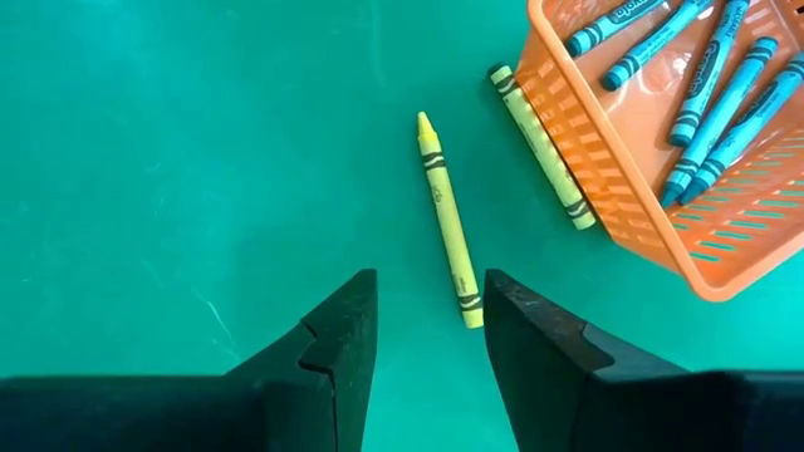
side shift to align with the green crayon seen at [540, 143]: 1.9 inches right
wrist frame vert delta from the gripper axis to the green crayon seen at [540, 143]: 1.1 inches up
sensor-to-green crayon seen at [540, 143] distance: 6.7 inches
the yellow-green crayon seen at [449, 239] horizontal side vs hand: Right
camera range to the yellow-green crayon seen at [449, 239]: 6.7 inches
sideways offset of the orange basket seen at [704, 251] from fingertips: 3.9 inches right
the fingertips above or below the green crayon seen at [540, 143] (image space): Below
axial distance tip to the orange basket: 1.4 inches
